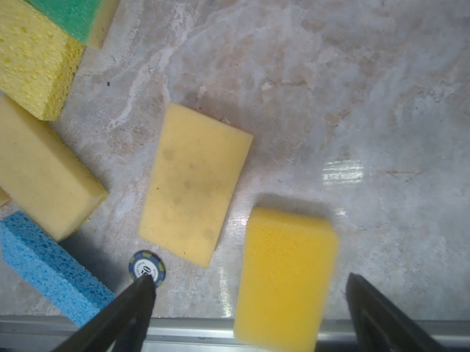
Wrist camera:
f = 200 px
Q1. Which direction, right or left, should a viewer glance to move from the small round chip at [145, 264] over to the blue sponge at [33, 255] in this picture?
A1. left

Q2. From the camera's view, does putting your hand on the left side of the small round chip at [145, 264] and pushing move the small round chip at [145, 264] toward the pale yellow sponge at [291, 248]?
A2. yes

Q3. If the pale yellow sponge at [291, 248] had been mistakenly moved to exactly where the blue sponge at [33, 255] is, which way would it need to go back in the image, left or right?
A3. right

